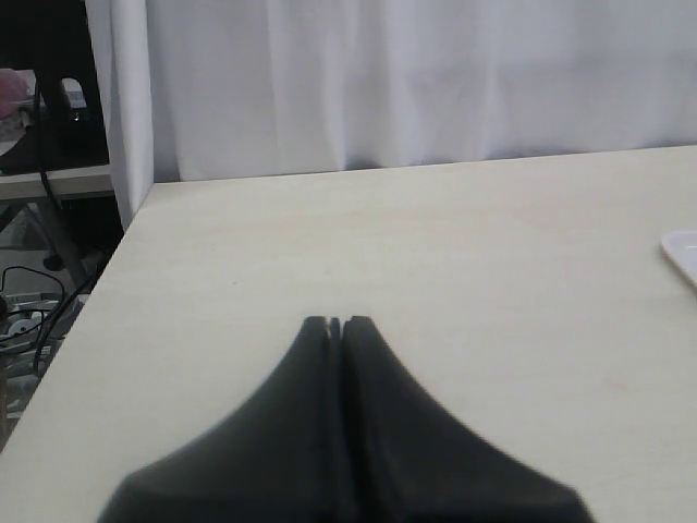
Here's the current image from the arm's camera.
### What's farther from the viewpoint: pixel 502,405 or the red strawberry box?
no red strawberry box in this image

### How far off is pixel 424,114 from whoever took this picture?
~65.8cm

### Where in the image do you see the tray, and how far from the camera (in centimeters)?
681,254, 47.0cm

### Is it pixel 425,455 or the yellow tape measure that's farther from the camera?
yellow tape measure not visible

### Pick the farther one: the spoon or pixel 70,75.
not found

